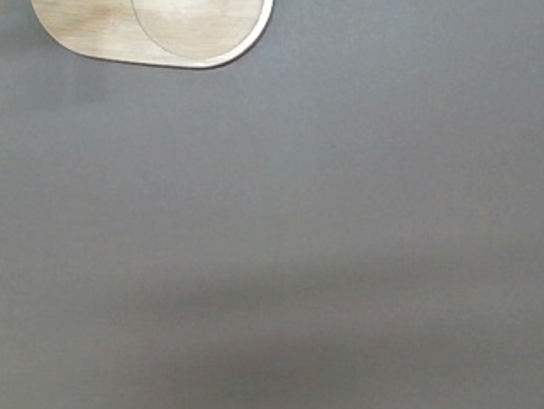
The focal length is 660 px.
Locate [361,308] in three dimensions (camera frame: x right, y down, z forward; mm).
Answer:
(85, 98, 621)

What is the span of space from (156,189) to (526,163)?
34.1 centimetres

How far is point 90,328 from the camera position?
63.5 cm

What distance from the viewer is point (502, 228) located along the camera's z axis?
1.986ft

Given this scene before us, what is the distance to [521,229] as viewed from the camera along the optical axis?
605 mm

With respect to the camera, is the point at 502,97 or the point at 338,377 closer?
the point at 502,97

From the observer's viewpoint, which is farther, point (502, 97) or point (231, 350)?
point (231, 350)

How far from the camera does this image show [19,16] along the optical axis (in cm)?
60.0

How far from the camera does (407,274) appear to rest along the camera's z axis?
61.5cm

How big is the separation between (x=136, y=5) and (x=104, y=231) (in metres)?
0.21

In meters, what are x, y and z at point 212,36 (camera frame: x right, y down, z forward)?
(-0.053, -0.150, 0.589)

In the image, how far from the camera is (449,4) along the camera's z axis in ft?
1.91

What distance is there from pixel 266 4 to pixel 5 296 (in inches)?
14.57

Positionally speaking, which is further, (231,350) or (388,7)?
(231,350)

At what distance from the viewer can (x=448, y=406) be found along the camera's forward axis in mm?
630

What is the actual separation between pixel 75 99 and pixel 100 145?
0.156ft

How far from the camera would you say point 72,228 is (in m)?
0.62

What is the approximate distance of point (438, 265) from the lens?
0.61 metres

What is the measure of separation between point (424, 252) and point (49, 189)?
0.36 meters

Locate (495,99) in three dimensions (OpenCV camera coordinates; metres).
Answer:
(0.202, -0.095, 0.591)

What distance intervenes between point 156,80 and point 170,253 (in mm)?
161
